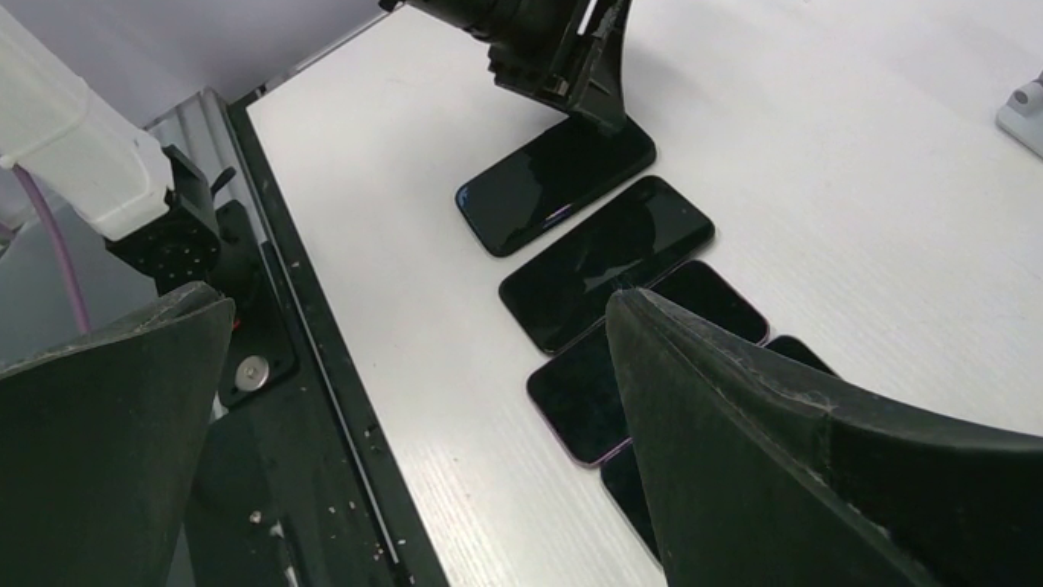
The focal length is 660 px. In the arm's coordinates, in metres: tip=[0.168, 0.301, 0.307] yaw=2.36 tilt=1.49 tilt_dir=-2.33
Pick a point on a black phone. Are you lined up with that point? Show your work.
Black phone: at (574, 392)
Spot straight below the gripper: (606, 530)
Offset right in the picture ~ -0.007 m
Offset up in the picture ~ 0.081 m
Picture right, in the arm's axes = (cos(yaw), sin(yaw)) = (cos(2.36), sin(2.36)) = (-0.710, 0.704)
Picture up, in the arm's axes = (-sin(yaw), cos(yaw)) = (-0.704, -0.710)
Move = offset right * picture right + offset up * picture up = -0.007 * (-0.710, 0.704) + 0.081 * (-0.704, -0.710) = (-0.052, -0.062) m
New position = tip + move = (0.168, 0.301) + (-0.052, -0.062) = (0.116, 0.239) m
Length of the move = sqrt((-0.052)**2 + (-0.062)**2) = 0.081 m
Lined up (within 0.02 m)? 0.081 >= 0.02, so no
